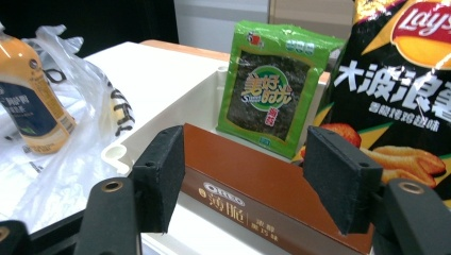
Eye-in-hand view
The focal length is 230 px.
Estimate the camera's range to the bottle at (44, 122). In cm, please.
28.0cm

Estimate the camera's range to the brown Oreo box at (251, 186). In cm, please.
18.2cm

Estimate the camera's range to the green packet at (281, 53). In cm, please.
24.0cm

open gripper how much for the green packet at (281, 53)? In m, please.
0.102m

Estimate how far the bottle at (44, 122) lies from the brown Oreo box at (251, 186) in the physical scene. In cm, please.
26.6cm

